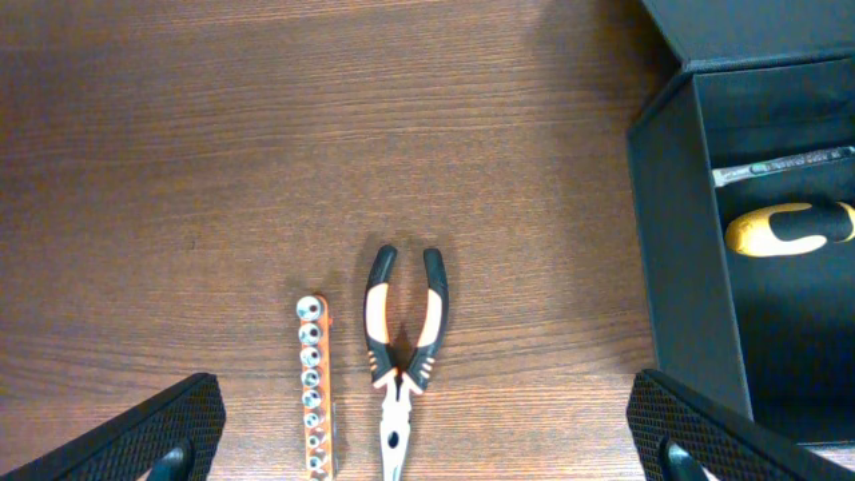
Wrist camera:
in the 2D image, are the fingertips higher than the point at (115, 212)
no

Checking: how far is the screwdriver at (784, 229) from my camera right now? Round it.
about 25 cm

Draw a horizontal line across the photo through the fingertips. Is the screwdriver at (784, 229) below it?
no

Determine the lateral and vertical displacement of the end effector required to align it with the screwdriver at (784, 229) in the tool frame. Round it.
right 21 cm, down 3 cm

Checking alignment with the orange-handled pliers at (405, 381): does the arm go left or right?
left

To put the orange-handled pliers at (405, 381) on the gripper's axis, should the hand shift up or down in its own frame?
down

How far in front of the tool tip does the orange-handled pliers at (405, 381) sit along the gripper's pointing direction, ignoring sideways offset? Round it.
about 13 cm

